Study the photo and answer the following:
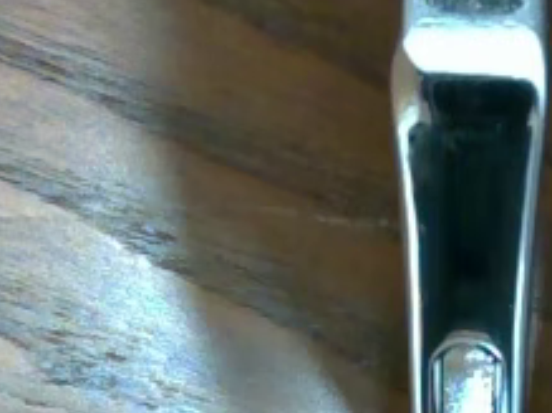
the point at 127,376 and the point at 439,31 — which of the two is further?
the point at 127,376

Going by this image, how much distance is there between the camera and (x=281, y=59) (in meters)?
0.074

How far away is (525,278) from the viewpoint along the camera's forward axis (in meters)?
0.075

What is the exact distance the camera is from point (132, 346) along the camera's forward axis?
91 mm

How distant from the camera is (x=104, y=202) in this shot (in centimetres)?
8.4

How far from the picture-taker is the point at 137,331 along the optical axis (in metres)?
0.089

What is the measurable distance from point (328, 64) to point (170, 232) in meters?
0.023

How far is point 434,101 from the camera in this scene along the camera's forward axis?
0.069 meters

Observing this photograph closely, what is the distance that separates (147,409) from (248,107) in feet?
0.122

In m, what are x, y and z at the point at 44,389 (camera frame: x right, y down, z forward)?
(-0.024, 0.020, 0.095)

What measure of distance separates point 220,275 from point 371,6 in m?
0.031

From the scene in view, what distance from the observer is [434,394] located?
78 millimetres

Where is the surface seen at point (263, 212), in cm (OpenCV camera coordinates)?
(-0.1, 0.1, 8.1)

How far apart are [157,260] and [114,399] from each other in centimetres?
1.9

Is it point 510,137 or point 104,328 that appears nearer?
point 510,137

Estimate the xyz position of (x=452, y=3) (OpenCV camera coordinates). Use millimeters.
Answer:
(14, -16, 66)

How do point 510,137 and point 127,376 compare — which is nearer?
point 510,137

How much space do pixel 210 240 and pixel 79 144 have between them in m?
0.015

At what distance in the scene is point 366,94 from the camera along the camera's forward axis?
0.074 meters

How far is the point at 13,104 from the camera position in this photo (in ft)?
0.268
